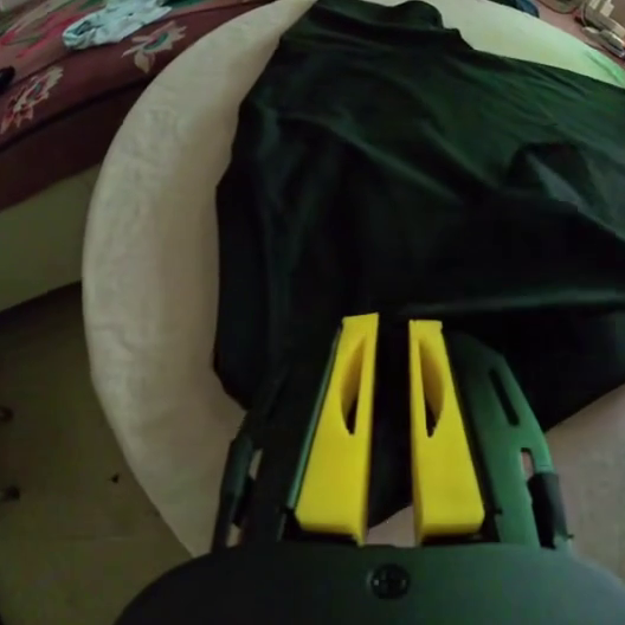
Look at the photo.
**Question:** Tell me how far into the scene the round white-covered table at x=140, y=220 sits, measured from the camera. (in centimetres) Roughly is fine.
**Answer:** 23

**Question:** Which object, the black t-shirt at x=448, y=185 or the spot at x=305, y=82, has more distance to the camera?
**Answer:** spot at x=305, y=82

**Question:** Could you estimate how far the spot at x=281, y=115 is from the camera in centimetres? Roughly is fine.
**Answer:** 26

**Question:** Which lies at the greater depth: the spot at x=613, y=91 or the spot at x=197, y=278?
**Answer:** spot at x=613, y=91

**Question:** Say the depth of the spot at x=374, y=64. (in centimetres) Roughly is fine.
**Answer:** 30

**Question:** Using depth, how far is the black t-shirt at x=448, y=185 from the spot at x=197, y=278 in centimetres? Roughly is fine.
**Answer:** 19

